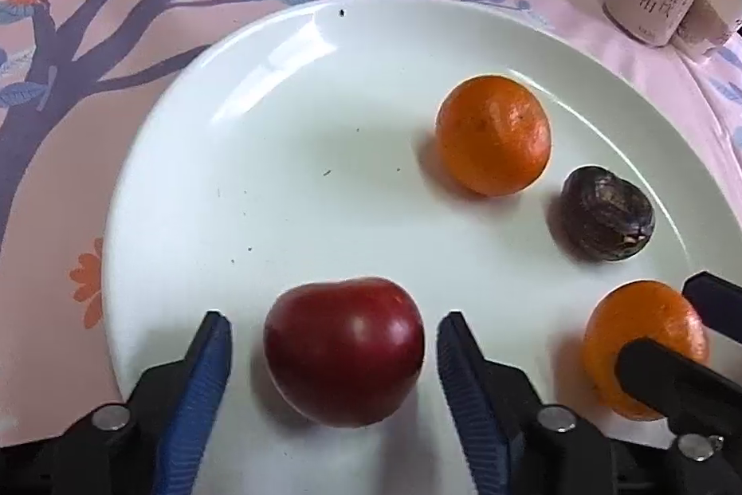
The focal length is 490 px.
With the paper cup as the goal, is the required motion of the dark red round fruit seen at 341,346 to the left or to the right in the image?
[a] left [b] right

[b] right

If the robot picked up the white oval plate seen at 275,170, would it need to carry it left or right to reach the paper cup?
[a] right [b] left

[a] right

With the gripper fingers opening to 0.07 m, is the dark red round fruit seen at 341,346 narrow enough to fit between them?
[a] Yes [b] No

[a] Yes

Is the dark red round fruit seen at 341,346 farther from the camera than the paper cup? Pick farther if so, closer if not.
[a] farther [b] closer

[b] closer

Moving the dark red round fruit seen at 341,346 so it sits at the white oval plate seen at 275,170: farther from the camera, or closer to the camera?
[a] farther [b] closer

[a] farther

